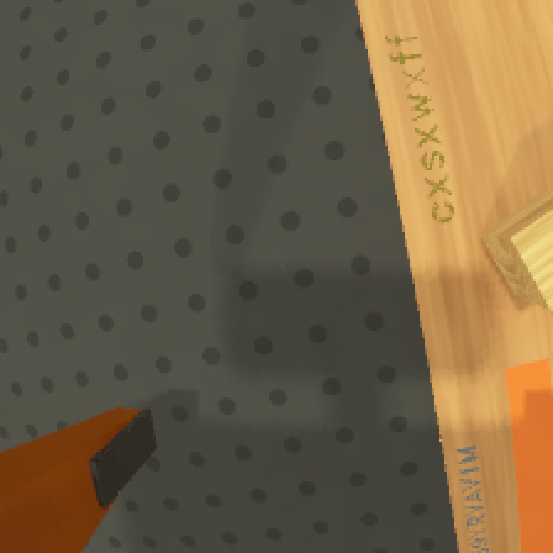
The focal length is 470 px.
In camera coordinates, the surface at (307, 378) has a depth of 134 mm.
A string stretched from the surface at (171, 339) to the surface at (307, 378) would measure 42 mm.
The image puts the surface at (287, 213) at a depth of 129 mm.
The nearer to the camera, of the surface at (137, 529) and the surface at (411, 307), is the surface at (411, 307).
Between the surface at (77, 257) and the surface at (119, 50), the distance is 67 mm.
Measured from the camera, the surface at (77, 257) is 142 mm away.
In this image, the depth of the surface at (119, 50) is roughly 133 mm.
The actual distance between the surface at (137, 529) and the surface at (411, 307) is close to 127 mm.
